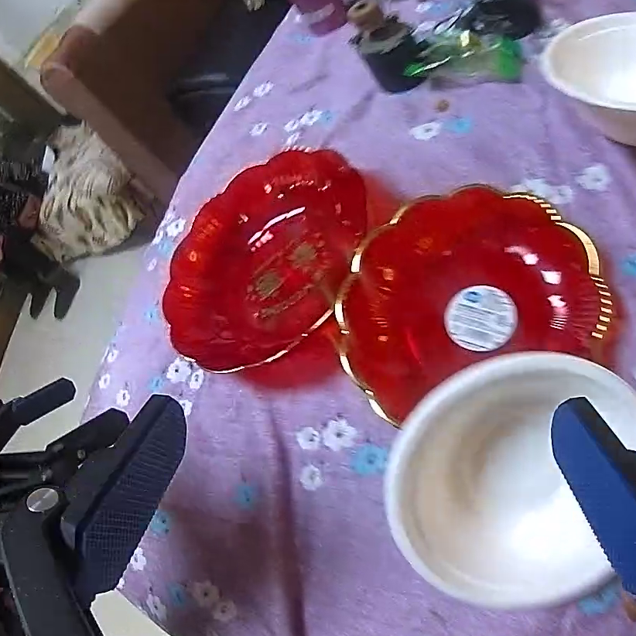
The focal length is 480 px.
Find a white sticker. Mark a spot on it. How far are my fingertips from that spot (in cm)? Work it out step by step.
Where the fingertips would meet: pixel (371, 395), depth ≈ 12.9 cm
White sticker: pixel (476, 304), depth ≈ 30.9 cm
Ahead = object depth − fingertip depth = 30.9 − 12.9 = 18.0 cm
Right of the fingertips ≈ 7.1 cm
Down from the fingertips ≈ -1.0 cm
Total distance = √(ahead² + right² + down²) = √(18.0² + 7.1² + (-1.0)²) = 19.4 cm
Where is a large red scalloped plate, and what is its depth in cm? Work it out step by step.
Pixel: (263, 261)
Edges: (200, 366), (333, 151)
Apparent size = √((333 − 200)² + (366 − 151)²) = 253 px
Real size ≈ 21.1 cm
Depth = focal length × real size ÷ apparent size = 480 × 21.1 ÷ 253 = 40.0 cm
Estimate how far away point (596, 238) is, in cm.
28.8
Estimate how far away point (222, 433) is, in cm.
35.2
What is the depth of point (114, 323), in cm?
183.0
